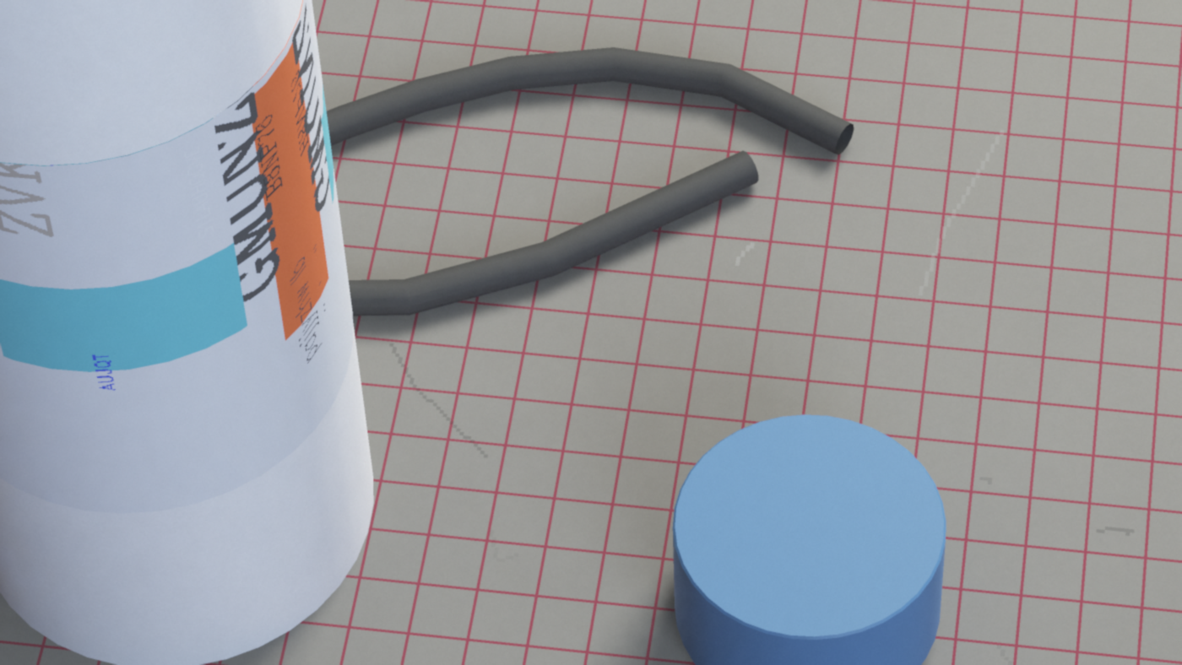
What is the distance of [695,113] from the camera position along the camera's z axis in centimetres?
63.3

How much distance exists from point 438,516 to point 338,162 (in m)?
0.072

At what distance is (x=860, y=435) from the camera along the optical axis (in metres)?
0.567

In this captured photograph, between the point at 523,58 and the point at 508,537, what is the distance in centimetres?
9.1

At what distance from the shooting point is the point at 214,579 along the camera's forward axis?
0.555 meters

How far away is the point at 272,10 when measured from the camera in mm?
483

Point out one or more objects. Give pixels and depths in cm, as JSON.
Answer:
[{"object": "cylinder", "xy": [808, 548], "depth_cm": 55.5}]

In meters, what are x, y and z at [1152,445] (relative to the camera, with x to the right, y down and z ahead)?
(0.085, 0.017, 0.590)

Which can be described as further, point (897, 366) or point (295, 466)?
point (897, 366)

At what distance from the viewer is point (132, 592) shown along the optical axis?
1.822 ft

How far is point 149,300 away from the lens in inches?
19.81

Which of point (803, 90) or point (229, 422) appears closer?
point (229, 422)

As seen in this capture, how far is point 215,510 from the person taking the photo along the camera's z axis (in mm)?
543

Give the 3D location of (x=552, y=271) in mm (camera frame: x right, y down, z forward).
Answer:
(-6, -10, 610)

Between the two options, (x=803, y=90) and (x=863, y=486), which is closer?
(x=863, y=486)

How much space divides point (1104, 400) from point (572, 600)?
0.089 meters

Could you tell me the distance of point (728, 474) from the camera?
0.563 metres

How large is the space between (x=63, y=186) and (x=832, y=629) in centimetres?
13.2
